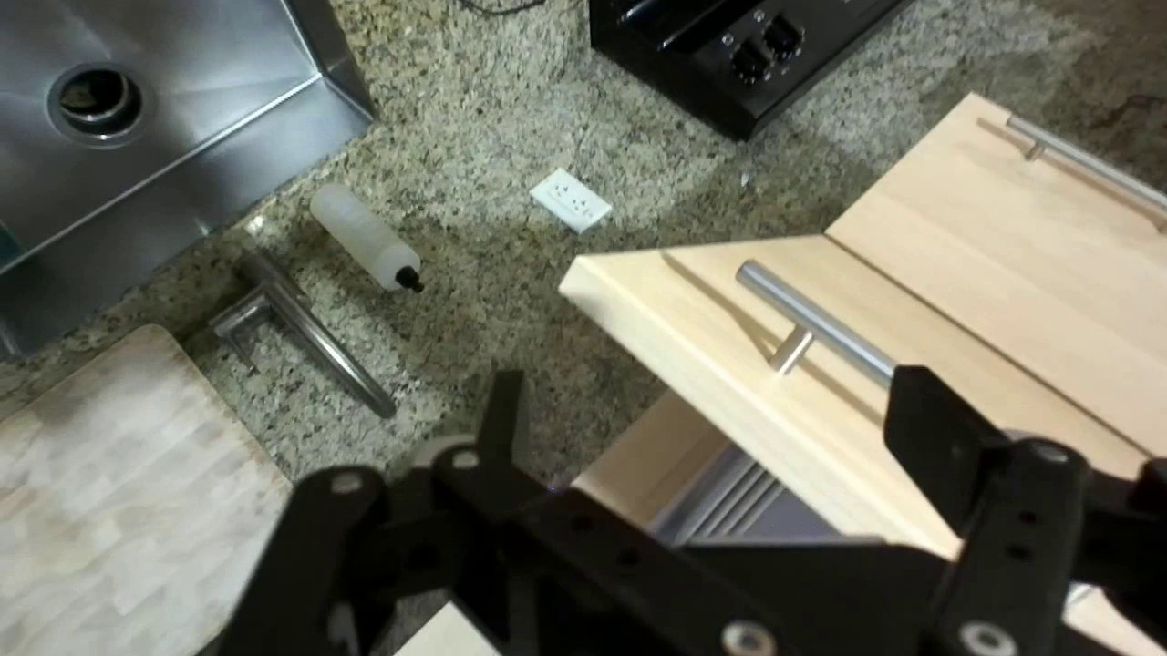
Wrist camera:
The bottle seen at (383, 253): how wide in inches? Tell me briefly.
I'd put it at 2.4 inches.

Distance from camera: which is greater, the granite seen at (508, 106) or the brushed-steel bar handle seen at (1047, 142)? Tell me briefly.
the granite

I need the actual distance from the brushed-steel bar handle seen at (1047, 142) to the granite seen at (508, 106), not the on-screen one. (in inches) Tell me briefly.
29.1 inches

